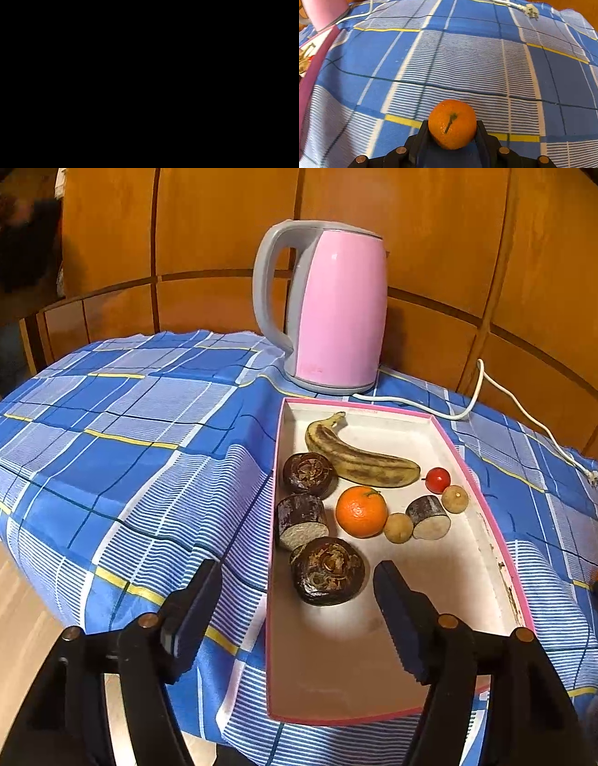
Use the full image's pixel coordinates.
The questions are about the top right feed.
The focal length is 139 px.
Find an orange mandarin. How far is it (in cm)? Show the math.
Pixel: (452, 124)
Endpoints: (427, 124), (476, 124)
Apparent size = 476 - 427 = 49 px
Actual size ≈ 3.7 cm
Distance from the camera = focal length × actual size / apparent size = 139 × 3.7 / 49 = 10.5 cm
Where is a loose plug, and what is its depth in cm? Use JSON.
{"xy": [530, 9], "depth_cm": 24.2}
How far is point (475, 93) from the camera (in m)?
0.148
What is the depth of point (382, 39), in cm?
20.7
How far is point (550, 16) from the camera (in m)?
0.273
